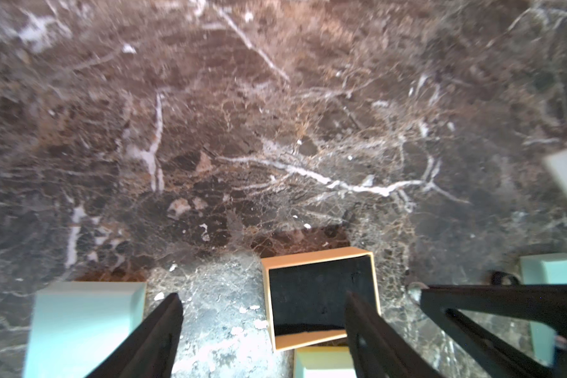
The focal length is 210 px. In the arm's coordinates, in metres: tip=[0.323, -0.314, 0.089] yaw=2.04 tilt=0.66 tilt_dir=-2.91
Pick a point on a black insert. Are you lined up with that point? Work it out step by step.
Black insert: pixel (311, 295)
Going straight down, the gripper lands at: (245, 269)
Offset right in the image ≈ 0.045 m
Offset up in the image ≈ -0.015 m
Image right, in the arm's axes = (cos(yaw), sin(yaw)) = (cos(2.04), sin(2.04)) = (-0.452, 0.892)
Image up, in the arm's axes = (-sin(yaw), cos(yaw)) = (-0.892, -0.452)
Move = offset right × image right + offset up × image up = 0.045 × (-0.452, 0.892) + (-0.015) × (-0.892, -0.452) = (-0.007, 0.047) m
Target = tip + move = (0.323, -0.314) + (-0.007, 0.047) = (0.316, -0.267) m
Distance to move = √((-0.007)² + 0.047²) = 0.048 m
Lined up (within 0.02 m)? 0.048 ≥ 0.02, so no
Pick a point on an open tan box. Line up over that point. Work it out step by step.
Open tan box: pixel (311, 258)
Going straight down, the gripper lands at: (245, 269)
Offset right in the image ≈ 0.045 m
Offset up in the image ≈ 0.009 m
Image right, in the arm's axes = (cos(yaw), sin(yaw)) = (cos(2.04), sin(2.04)) = (-0.452, 0.892)
Image up, in the arm's axes = (-sin(yaw), cos(yaw)) = (-0.892, -0.452)
Move = offset right × image right + offset up × image up = 0.045 × (-0.452, 0.892) + 0.009 × (-0.892, -0.452) = (-0.028, 0.036) m
Target = tip + move = (0.323, -0.314) + (-0.028, 0.036) = (0.295, -0.278) m
Distance to move = √((-0.028)² + 0.036²) = 0.046 m
Already lined up (within 0.02 m)? 0.046 ≥ 0.02, so no
